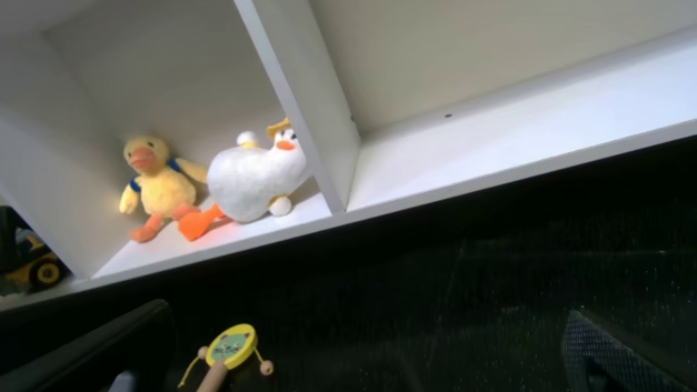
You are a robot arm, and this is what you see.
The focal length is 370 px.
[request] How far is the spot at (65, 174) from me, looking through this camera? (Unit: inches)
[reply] 16.2 inches
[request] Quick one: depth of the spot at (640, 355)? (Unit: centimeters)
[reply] 6.9 centimeters
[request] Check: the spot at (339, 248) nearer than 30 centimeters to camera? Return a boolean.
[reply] false
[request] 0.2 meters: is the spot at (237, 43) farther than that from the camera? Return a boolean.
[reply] true
